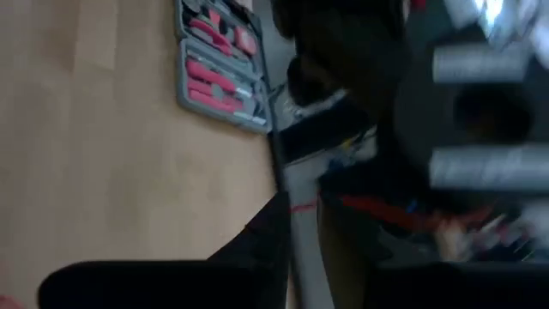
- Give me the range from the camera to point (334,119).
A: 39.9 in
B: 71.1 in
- A: 39.9 in
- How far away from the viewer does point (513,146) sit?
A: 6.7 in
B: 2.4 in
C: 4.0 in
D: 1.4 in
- C: 4.0 in
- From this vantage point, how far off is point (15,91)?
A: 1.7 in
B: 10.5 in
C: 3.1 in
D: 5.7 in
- B: 10.5 in
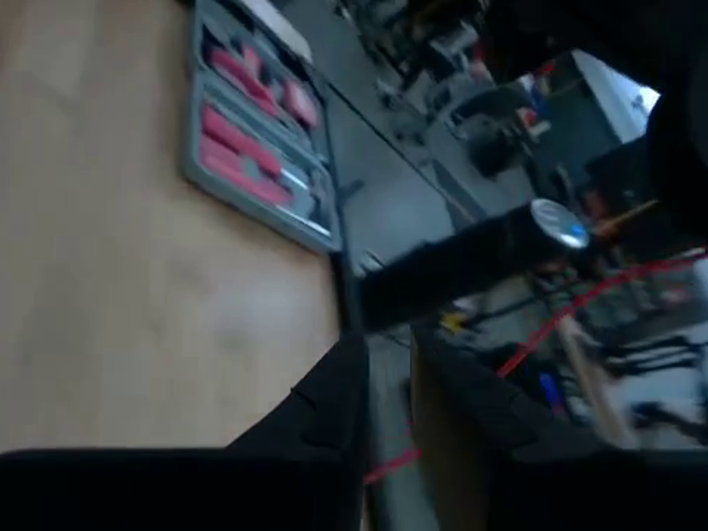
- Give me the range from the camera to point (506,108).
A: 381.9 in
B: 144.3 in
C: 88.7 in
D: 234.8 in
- B: 144.3 in
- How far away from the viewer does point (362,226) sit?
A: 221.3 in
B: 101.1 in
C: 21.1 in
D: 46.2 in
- B: 101.1 in
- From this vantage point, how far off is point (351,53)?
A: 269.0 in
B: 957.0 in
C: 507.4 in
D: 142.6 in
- D: 142.6 in
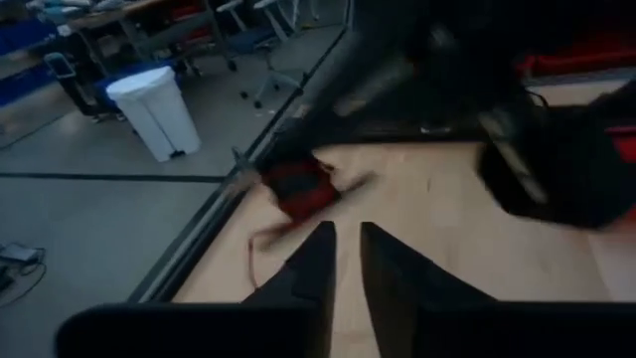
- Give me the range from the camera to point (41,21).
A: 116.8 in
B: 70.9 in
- A: 116.8 in
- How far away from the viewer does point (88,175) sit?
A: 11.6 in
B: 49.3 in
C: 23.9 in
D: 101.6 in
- D: 101.6 in
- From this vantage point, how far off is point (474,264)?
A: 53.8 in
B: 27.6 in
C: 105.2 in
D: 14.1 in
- D: 14.1 in
